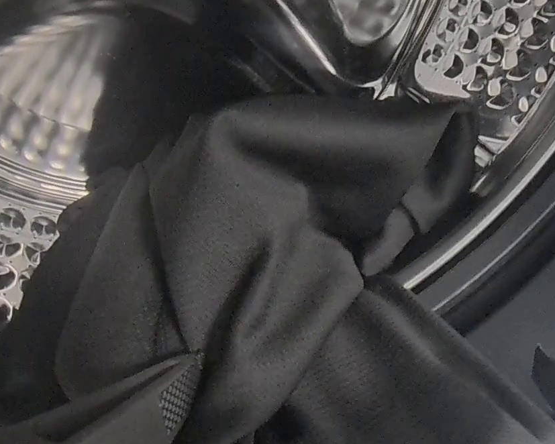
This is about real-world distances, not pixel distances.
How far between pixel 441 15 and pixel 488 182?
220mm

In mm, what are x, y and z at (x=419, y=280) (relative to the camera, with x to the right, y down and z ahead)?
(57, 25, 133)

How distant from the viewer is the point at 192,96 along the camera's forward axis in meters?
0.28

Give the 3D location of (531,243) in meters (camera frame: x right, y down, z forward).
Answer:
(0.097, 0.011, 0.112)

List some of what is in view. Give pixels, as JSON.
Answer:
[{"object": "black garment", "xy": [324, 229]}]

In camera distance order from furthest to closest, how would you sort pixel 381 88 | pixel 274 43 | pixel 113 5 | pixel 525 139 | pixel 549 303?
pixel 381 88 > pixel 274 43 > pixel 113 5 > pixel 525 139 > pixel 549 303

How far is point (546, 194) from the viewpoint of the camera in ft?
0.36

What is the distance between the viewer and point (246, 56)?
0.27 metres

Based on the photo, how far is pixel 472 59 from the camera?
0.782 ft

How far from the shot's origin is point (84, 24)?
21.4 cm

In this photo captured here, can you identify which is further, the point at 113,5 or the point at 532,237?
the point at 113,5

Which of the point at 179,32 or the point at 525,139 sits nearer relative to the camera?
the point at 525,139

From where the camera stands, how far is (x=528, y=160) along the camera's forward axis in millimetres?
117

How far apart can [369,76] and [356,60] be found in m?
0.02

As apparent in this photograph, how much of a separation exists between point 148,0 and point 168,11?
1.6 cm

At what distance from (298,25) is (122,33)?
0.14 m

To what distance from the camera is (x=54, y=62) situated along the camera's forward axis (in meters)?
0.23

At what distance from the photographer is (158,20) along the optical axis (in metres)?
0.23
